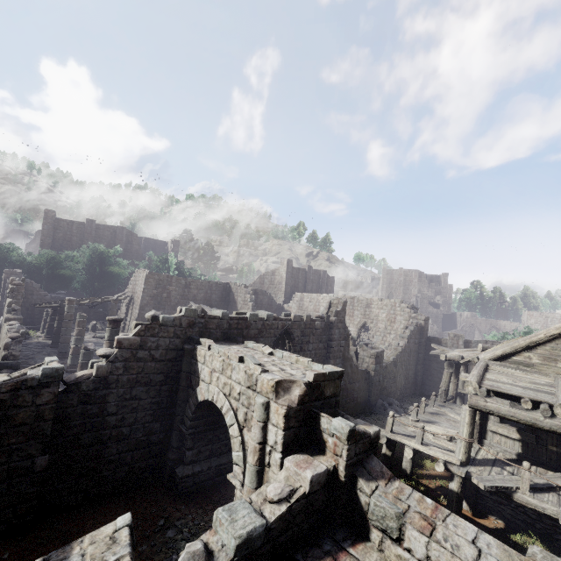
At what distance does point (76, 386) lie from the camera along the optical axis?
8164 millimetres

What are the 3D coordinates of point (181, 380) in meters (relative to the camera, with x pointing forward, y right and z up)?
(10.12, -3.59, -3.62)

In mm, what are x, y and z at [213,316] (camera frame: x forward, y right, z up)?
(11281, -2697, -1428)

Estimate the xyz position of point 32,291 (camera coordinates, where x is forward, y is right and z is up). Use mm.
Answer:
(29484, -26029, -1152)

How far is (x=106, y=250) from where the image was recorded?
124ft

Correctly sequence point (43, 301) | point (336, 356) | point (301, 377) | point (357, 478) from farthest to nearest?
1. point (43, 301)
2. point (336, 356)
3. point (301, 377)
4. point (357, 478)

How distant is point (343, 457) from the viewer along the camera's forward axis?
6.08m

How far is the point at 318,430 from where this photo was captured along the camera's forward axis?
6.66 metres

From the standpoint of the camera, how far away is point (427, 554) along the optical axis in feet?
16.1

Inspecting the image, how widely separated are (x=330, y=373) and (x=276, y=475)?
2.59 meters

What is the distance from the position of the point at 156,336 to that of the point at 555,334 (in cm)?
1408

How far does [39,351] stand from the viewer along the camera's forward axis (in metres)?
19.1

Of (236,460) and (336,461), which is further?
(236,460)

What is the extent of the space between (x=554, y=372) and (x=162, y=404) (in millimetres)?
13963

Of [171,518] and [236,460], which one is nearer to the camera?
[236,460]

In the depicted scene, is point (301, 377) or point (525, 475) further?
point (525, 475)

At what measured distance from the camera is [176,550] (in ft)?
23.8

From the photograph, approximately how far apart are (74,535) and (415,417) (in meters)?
12.4

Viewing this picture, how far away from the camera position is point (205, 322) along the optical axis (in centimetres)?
1106

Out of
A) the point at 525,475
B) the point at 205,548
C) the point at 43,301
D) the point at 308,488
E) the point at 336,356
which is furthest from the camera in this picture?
the point at 43,301

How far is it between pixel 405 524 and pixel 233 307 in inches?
1177

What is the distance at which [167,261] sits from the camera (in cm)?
4341

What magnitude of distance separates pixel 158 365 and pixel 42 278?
33.9 m
